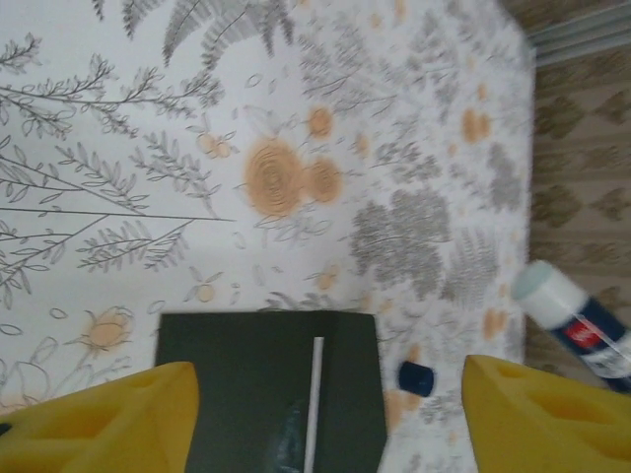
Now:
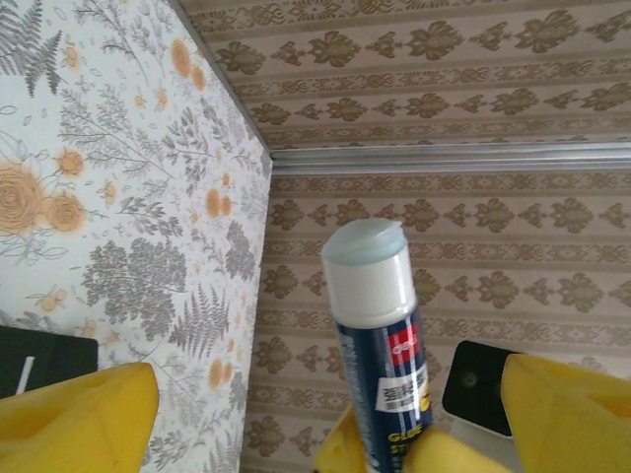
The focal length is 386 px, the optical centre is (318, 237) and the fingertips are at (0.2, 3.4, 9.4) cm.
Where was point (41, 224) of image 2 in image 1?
[305, 199]
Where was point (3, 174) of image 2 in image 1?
[263, 154]
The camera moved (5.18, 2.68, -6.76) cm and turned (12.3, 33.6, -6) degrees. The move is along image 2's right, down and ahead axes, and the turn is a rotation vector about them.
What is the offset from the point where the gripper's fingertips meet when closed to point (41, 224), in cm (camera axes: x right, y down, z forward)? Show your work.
Match in image 1: (305, 199)
Lens distortion: small
Without the rotation = (305, 199) rotated by (-12.3, -33.6, 6) degrees = (42, 270)
Disparity in y = 270 - 224 = 46 px
Pixels from centre = 270 - 237 = 33 px
Depth = (focal length * move down - pixels from centre * move ahead) / disparity = (386 * 2.68 - 33 * (-6.76)) / 46 = (1034.48 - (-223.08)) / 46 = 1257.56 / 46 = 27.3 cm
Right of the camera ≈ -19.9 cm
Down from the camera ≈ -0.9 cm
From the fingertips = (right, down, depth) - fingertips = (-19.9, -0.9, 27.3) - (0.2, 3.4, 9.4) = (-20.1, -4.3, 17.9) cm
Between the fingers? no
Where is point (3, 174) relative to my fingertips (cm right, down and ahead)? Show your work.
Match in image 1: (263, 154)
Lens distortion: small
Without the rotation = (263, 154) rotated by (-12.3, -33.6, 6) degrees = (-11, 207)
Disparity in y = 207 - 174 = 33 px
Pixels from centre = 207 - 237 = -30 px
Depth = (focal length * move down - pixels from centre * move ahead) / disparity = (386 * 2.68 - (-30) * (-6.76)) / 33 = (1034.48 - 202.8) / 33 = 831.68 / 33 = 25.2 cm
Right of the camera ≈ -20.9 cm
Down from the camera ≈ -4.1 cm
From the fingertips = (right, down, depth) - fingertips = (-20.9, -4.1, 25.2) - (0.2, 3.4, 9.4) = (-21.1, -7.5, 15.8) cm
Between the fingers? no
